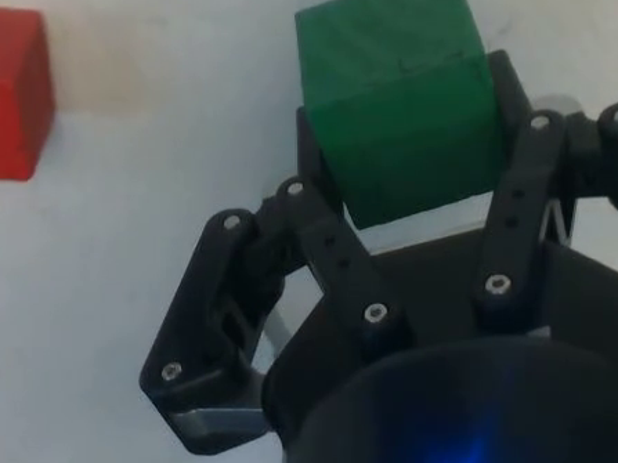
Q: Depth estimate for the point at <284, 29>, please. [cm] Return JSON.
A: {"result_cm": 33.4}
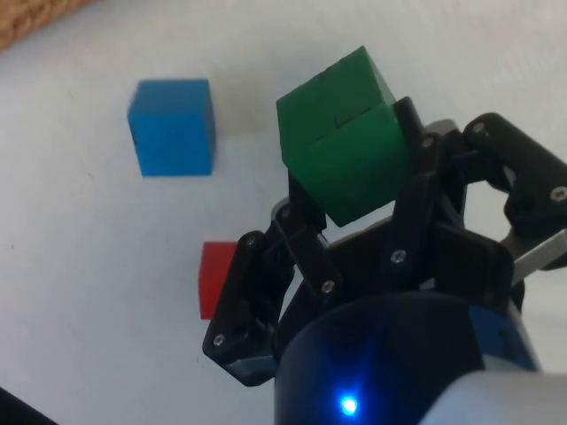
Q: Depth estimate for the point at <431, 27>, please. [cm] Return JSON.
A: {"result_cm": 36.5}
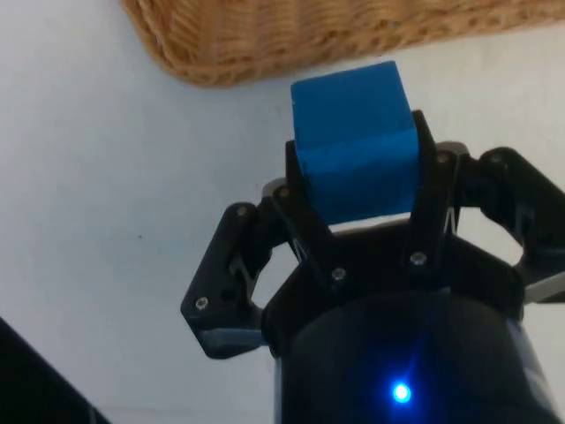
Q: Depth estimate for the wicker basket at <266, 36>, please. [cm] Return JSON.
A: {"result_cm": 29.9}
